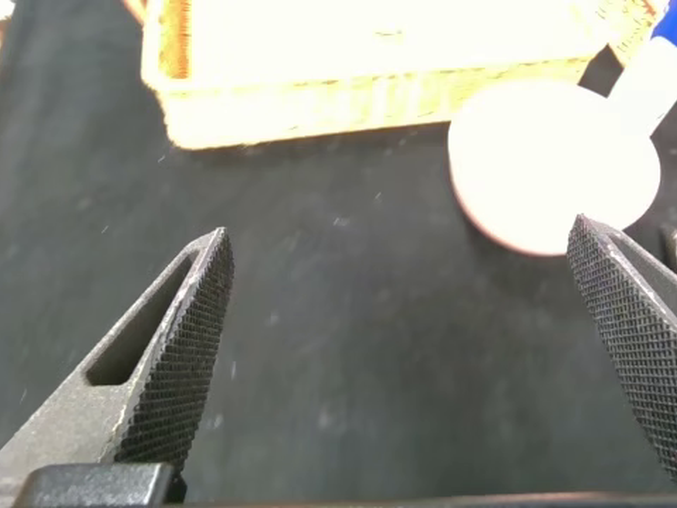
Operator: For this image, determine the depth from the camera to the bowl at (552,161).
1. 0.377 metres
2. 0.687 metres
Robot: 1
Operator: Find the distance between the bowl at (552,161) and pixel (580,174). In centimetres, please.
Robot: 2.5 centimetres.
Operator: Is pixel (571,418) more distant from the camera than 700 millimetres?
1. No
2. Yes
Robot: 1
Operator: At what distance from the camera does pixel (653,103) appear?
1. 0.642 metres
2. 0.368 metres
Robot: 2
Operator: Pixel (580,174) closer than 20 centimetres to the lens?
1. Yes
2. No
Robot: 2
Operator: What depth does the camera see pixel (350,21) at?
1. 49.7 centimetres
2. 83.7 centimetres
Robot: 1
